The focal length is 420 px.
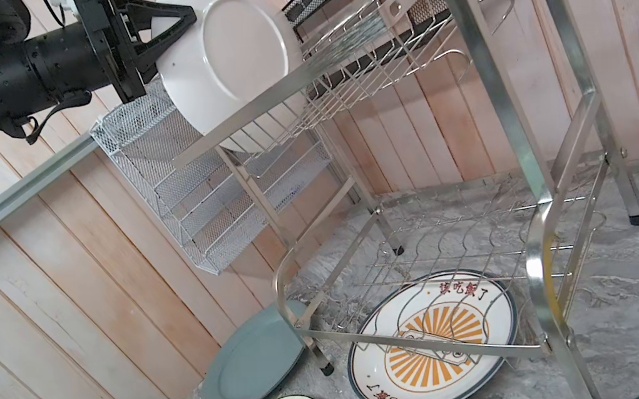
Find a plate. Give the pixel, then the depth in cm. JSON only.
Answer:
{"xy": [229, 45], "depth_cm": 44.9}

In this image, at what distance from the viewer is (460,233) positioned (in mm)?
656

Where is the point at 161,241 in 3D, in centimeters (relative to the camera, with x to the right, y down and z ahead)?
(-32.1, 8.0, 82.3)

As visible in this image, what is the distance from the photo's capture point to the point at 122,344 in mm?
767

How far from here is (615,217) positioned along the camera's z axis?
0.501m

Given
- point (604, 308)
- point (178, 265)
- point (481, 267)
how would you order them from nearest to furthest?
point (604, 308)
point (481, 267)
point (178, 265)

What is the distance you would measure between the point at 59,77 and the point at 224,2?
17.6cm

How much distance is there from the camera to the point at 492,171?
764 mm

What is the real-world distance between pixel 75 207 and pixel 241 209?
0.300 meters

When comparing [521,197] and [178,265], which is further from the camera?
[178,265]

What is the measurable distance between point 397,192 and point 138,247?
1.782ft

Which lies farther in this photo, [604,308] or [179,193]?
[179,193]

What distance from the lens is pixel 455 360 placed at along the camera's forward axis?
0.457 metres

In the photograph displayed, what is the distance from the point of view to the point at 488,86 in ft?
1.032

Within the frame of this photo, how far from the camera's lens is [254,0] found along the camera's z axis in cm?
47.2

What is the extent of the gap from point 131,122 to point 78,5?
37.2 centimetres

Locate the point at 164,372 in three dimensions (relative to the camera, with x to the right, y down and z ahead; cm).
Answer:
(-31.9, 33.0, 80.6)

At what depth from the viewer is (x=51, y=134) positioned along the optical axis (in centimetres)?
72.7
